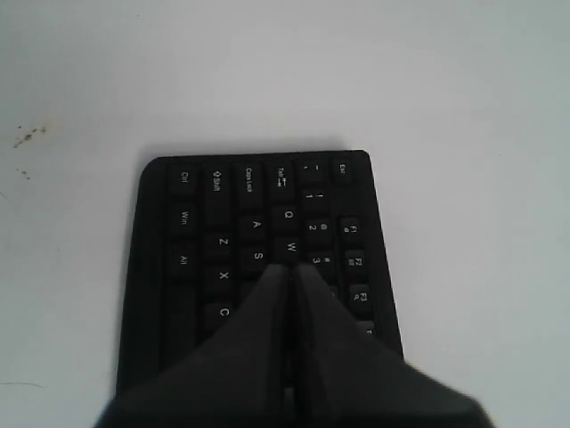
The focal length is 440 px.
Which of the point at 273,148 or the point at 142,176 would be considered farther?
the point at 273,148

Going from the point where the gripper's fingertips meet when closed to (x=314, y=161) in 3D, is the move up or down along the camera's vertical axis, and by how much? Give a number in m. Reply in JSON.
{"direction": "up", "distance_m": 0.055}

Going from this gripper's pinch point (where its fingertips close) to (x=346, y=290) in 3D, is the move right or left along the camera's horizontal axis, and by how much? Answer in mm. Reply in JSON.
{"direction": "right", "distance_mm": 32}

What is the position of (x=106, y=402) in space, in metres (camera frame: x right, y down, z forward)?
(-0.091, 0.105, 0.227)

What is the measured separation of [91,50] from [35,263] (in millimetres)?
148

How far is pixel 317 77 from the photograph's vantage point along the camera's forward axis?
1.027 ft

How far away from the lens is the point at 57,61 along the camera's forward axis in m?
0.298

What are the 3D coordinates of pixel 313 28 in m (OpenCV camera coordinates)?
(0.021, -0.125, 0.328)

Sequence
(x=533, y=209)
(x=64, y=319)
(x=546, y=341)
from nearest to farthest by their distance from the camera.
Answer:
1. (x=64, y=319)
2. (x=546, y=341)
3. (x=533, y=209)

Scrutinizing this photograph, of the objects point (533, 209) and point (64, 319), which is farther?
point (533, 209)

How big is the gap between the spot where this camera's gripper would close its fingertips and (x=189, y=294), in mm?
125

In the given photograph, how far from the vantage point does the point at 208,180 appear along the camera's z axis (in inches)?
10.12

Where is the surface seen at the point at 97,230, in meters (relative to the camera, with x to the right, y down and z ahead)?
(-0.110, 0.020, 0.259)

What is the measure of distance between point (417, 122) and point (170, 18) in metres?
0.192

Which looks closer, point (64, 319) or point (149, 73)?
point (64, 319)

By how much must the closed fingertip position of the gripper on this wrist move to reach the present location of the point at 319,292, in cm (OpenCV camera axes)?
(0.6, -1.2, -2.2)

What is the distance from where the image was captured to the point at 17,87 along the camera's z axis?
288 millimetres

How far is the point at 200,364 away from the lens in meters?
0.067

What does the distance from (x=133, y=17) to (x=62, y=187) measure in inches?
5.31

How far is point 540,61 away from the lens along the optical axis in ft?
1.099

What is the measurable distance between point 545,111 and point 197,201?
0.833 feet

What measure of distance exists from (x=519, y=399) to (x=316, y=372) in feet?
0.790

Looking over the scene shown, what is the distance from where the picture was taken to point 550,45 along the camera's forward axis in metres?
0.342

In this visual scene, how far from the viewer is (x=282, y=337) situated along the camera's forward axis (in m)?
0.084

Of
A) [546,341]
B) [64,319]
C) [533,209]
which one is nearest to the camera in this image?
[64,319]

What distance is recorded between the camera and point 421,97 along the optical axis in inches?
12.38

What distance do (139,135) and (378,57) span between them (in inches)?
7.01
